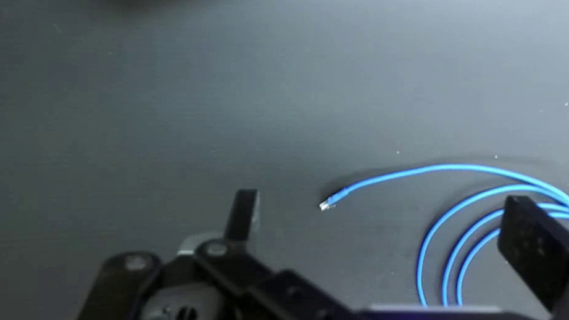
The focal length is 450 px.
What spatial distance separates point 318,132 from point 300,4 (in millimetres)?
156

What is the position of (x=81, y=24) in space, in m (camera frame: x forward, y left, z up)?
(0.560, 0.248, 0.165)

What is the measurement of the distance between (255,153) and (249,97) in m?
0.073

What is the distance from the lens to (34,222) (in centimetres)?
64.9

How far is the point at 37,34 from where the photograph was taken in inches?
22.39

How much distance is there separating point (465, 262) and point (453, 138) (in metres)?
0.175

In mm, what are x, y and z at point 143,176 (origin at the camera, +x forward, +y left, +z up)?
(613, 189, -22)

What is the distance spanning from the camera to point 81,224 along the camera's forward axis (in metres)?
0.643

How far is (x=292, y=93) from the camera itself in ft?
1.840

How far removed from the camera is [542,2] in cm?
50.3

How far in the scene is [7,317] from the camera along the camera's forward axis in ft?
2.315

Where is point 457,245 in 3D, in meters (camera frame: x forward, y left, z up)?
(0.600, -0.231, -0.115)

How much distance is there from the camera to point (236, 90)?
0.567m

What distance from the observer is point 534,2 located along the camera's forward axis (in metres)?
0.504

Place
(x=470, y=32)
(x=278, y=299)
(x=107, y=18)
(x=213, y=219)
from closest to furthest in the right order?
(x=278, y=299), (x=470, y=32), (x=107, y=18), (x=213, y=219)

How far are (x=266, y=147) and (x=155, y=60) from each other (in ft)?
0.572

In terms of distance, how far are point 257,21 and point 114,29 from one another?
0.176 metres

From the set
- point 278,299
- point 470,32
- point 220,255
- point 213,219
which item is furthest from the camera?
point 213,219

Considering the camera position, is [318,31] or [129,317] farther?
[318,31]

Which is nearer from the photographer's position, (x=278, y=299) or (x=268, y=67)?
(x=278, y=299)

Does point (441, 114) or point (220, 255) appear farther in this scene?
point (441, 114)

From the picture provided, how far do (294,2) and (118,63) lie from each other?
0.760 feet

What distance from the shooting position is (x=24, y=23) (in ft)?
1.857
